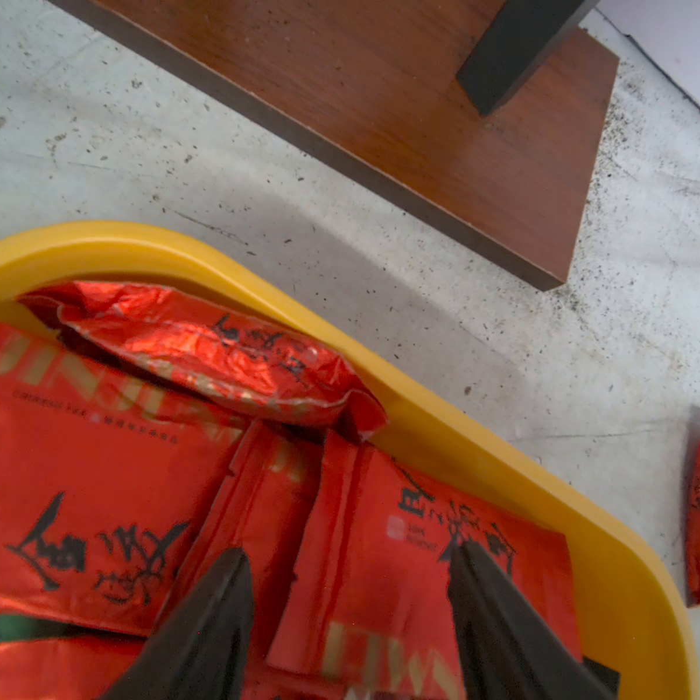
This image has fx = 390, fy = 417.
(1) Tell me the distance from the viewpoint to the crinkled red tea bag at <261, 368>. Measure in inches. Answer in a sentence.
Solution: The range from the camera to the crinkled red tea bag at <261, 368> is 3.9 inches.
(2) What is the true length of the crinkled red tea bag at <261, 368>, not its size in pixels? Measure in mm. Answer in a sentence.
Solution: End to end, the crinkled red tea bag at <261, 368> spans about 94 millimetres.
